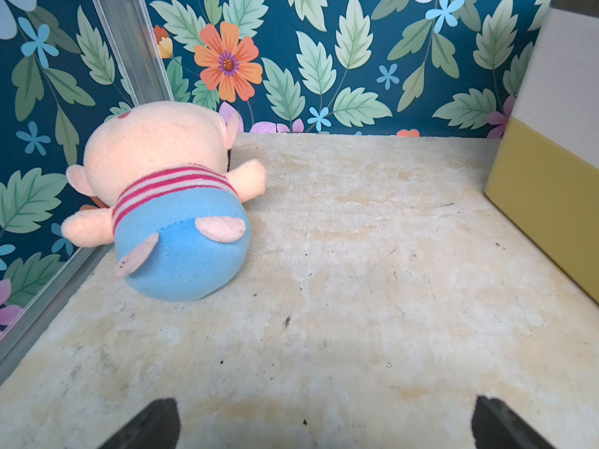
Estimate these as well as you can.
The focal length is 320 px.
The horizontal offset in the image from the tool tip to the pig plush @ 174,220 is 9.6 cm left.
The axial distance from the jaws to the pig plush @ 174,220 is 11.4 cm.
